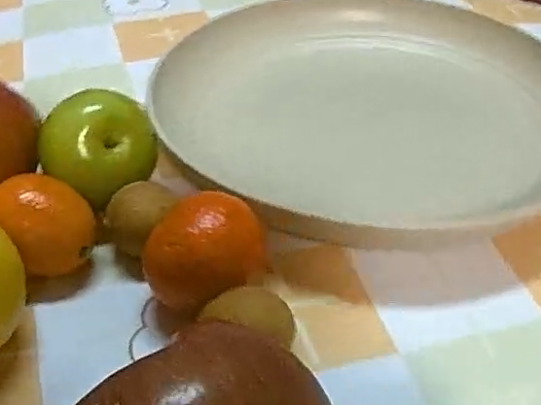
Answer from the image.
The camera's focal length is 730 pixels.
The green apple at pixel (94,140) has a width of 0.042 m.
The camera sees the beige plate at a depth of 0.314 m.
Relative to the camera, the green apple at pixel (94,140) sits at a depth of 0.259 m.
